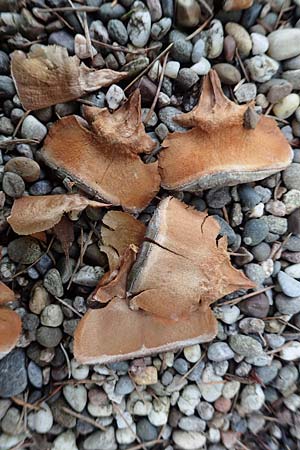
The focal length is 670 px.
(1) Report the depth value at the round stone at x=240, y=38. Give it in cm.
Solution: Approximately 26.8 cm.
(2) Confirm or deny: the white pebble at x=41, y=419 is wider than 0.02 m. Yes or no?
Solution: no
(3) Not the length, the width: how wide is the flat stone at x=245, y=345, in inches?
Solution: I'd estimate 0.3 in.
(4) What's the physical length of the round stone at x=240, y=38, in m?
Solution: I'd put the round stone at x=240, y=38 at 0.015 m.
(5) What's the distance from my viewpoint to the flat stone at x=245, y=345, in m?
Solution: It's 0.277 m away.
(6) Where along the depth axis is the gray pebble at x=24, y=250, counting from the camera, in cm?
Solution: Estimated at 26.4 cm.
